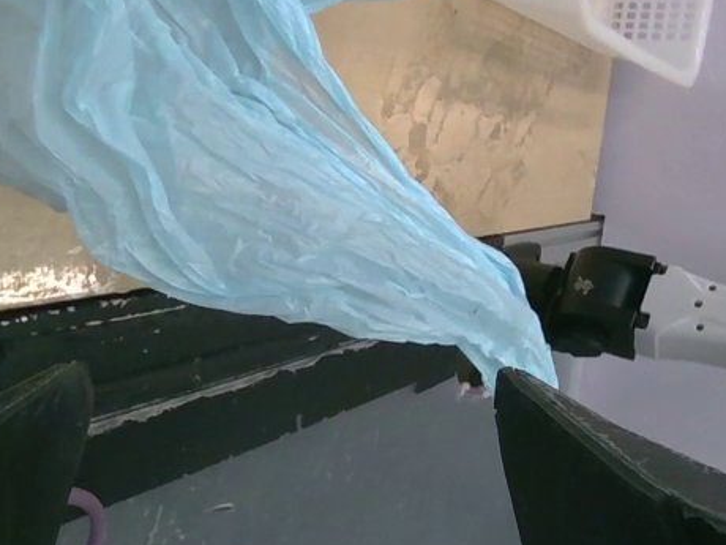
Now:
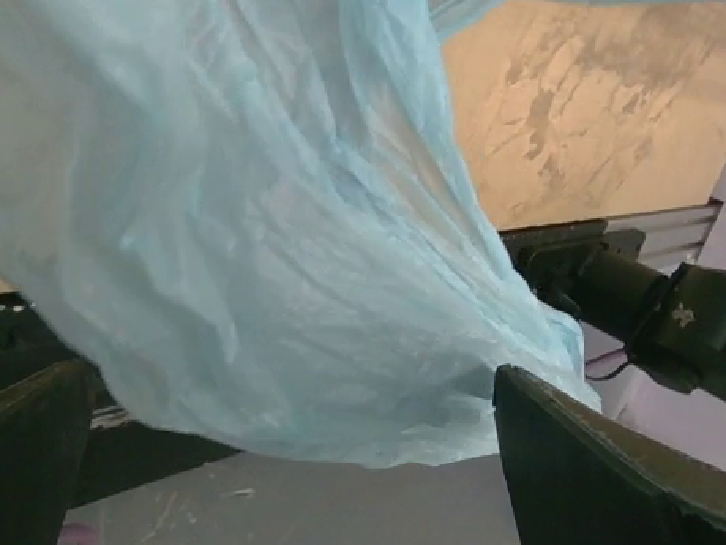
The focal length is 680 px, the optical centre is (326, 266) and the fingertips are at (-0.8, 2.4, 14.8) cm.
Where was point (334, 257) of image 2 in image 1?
[235, 143]
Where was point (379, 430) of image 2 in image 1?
[290, 285]
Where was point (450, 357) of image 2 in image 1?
[352, 229]
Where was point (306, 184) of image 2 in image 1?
[207, 90]
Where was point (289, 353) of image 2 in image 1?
[205, 211]
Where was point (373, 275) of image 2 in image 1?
[271, 159]
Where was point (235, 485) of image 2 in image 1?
[216, 499]
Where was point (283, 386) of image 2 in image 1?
[203, 239]
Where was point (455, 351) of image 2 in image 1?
[356, 226]
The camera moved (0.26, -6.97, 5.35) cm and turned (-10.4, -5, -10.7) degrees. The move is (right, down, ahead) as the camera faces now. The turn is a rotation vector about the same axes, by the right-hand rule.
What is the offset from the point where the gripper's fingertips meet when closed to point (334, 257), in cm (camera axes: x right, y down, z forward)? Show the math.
In image 1: (235, 143)
Lens distortion: small
With the camera's turn undone = (235, 143) rotated by (10.4, 5, 10.7) degrees = (329, 1)
Shift in y = 1 - 257 = -256 px
Pixels from centre = 1 - 266 = -265 px
Depth = (focal length × move down - pixels from centre × move ahead) / shift = (680 × (-6.97) - (-265) × 5.35) / (-256) = (-4739.6 - (-1417.75)) / (-256) = -3321.85 / (-256) = 13.0 cm
Right of the camera = (x - centre x) × depth / focal length = (334 - 326) × 13.0 / 680 = 0.2 cm
Down from the camera = (y - centre y) × depth / focal length = (257 - 266) × 13.0 / 680 = -0.2 cm
Offset = (right, down, depth) - fingertips = (0.2, -0.2, 13.0) - (-0.8, 2.4, 14.8) = (1.0, -2.6, -1.8) cm
Between the fingers? no
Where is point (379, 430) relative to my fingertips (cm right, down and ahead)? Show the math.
In image 1: (290, 285)
Lens distortion: small
With the camera's turn undone = (290, 285) rotated by (10.4, 5, 10.7) degrees = (358, 160)
Shift in y = 160 - 430 = -270 px
Pixels from centre = 160 - 266 = -106 px
Depth = (focal length × move down - pixels from centre × move ahead) / shift = (680 × (-6.97) - (-106) × 5.35) / (-270) = (-4739.6 - (-567.1)) / (-270) = -4172.5 / (-270) = 15.5 cm
Right of the camera = (x - centre x) × depth / focal length = (379 - 326) × 15.5 / 680 = 1.2 cm
Down from the camera = (y - centre y) × depth / focal length = (430 - 266) × 15.5 / 680 = 3.7 cm
Offset = (right, down, depth) - fingertips = (1.2, 3.7, 15.5) - (-0.8, 2.4, 14.8) = (2.0, 1.3, 0.7) cm
Between the fingers? maybe
